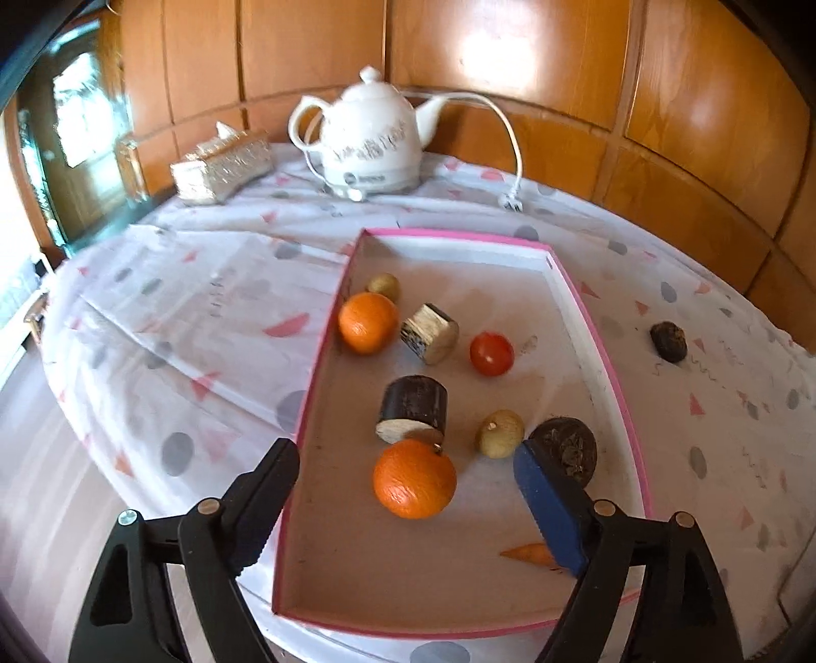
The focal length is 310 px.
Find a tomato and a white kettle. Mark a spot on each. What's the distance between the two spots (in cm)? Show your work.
Tomato: pixel (491, 353), depth: about 19.2 cm
White kettle: pixel (372, 141), depth: about 33.4 cm
Offset in the image plane: about 29.0 cm
Depth offset = 33.4 - 19.2 = 14.2 cm
Total distance = sqrt(offset in the image plane^2 + depth offset^2) = sqrt(29.0^2 + 14.2^2) = 32.3 cm
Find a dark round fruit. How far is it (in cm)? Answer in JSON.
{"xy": [567, 438], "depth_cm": 15.0}
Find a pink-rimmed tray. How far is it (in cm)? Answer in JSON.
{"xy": [355, 567], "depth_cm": 12.8}
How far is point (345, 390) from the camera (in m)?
0.195
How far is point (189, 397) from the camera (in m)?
0.186
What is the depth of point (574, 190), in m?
0.407
